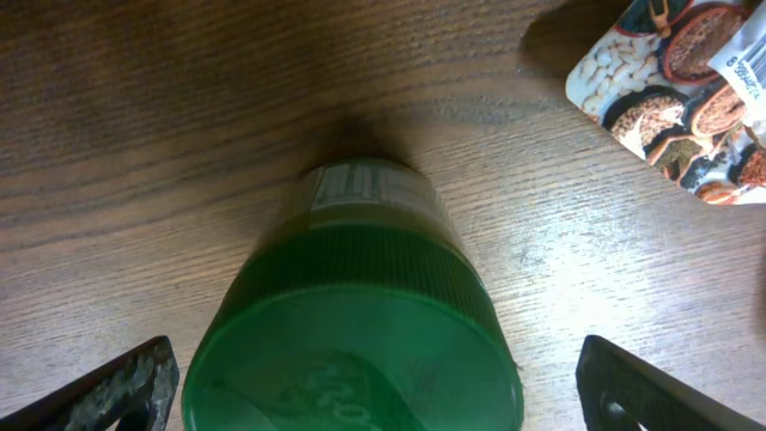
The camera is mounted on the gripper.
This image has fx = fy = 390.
Input: State the up/down offset of the green-lidded jar from the gripper's pointing line in the gripper's own frame. Report lengths in mm.
Output: 22 up
Input: The green-lidded jar is how far from the camera? Report lengths in mm. Leave out the unit.
Output: 67
Input: Give the lateral move that would center the gripper on the green-lidded jar. Report lengths in mm.
Output: 4 left
